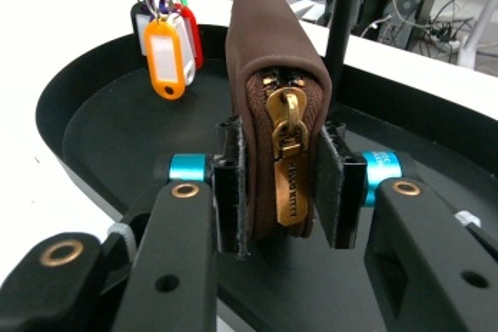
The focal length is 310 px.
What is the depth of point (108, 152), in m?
0.189
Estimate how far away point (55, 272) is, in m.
0.048
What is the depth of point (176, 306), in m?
0.043
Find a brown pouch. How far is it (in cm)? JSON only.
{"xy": [276, 70], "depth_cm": 9.4}
